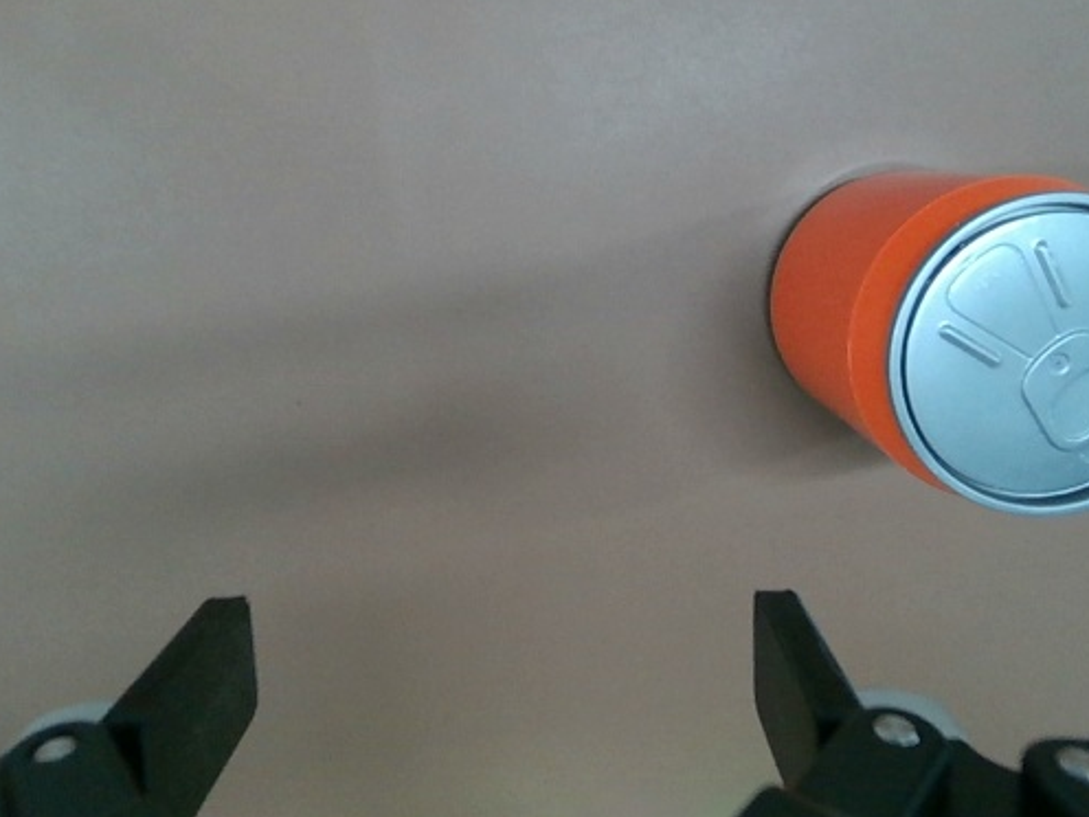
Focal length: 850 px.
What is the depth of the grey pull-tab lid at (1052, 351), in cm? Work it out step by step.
True span ≈ 16.3 cm
Endpoints: (1052, 194), (1052, 510)
Span in the image = 510 − 194 = 316 px
Depth = focal length × true span ÷ span in the image = 850 × 16.3 ÷ 316 = 43.8 cm
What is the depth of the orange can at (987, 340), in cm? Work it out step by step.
True span ≈ 16.2 cm
Endpoints: (932, 481), (1051, 179)
Span in the image = √((1051 − 932)² + (481 − 179)²) = 325 px
Depth = focal length × true span ÷ span in the image = 850 × 16.2 ÷ 325 = 42.4 cm
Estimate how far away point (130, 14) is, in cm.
58.8
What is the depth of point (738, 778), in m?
0.687
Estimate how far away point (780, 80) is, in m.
0.598
